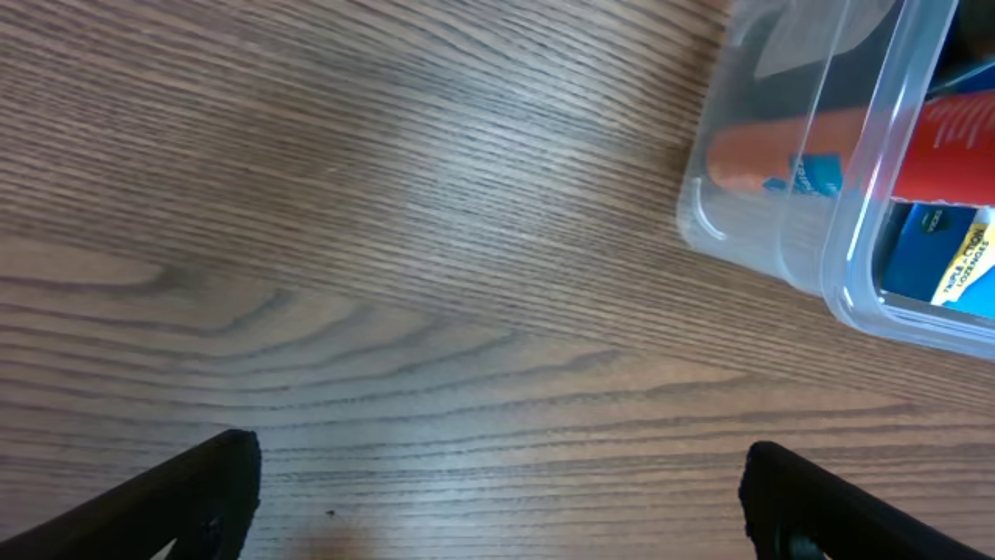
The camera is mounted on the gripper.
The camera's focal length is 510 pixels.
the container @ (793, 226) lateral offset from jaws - right: 8 centimetres
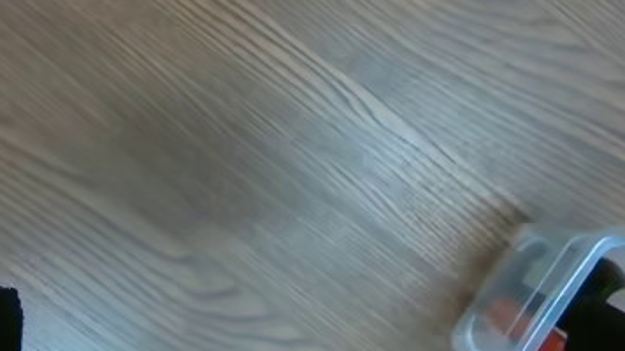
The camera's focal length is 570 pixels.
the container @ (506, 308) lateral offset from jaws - right: 15 centimetres
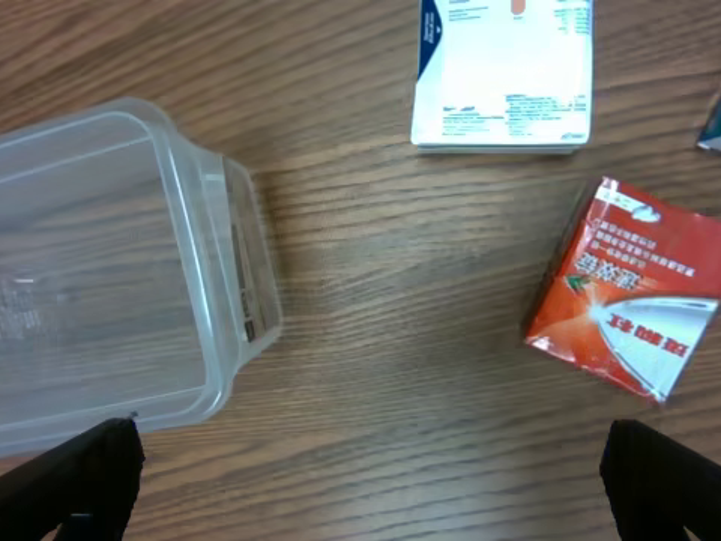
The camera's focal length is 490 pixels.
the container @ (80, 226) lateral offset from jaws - left: 19 centimetres
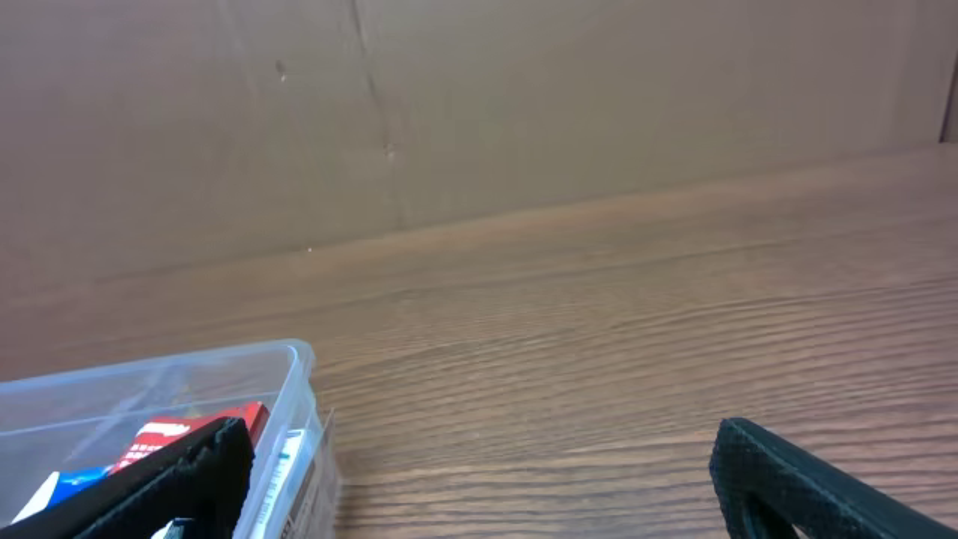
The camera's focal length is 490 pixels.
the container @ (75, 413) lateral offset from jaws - left: 24 centimetres
